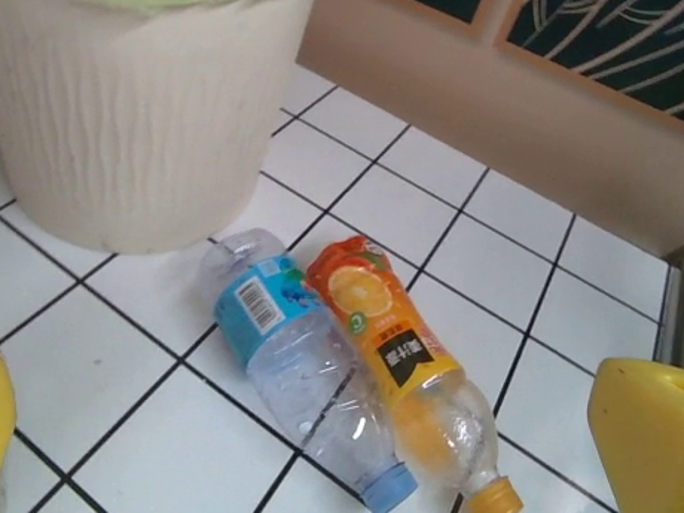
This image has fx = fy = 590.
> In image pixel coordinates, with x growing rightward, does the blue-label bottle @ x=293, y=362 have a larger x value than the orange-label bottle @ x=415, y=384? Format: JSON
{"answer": "no"}
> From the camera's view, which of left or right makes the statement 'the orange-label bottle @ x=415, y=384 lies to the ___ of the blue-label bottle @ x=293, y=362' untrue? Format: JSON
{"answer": "left"}
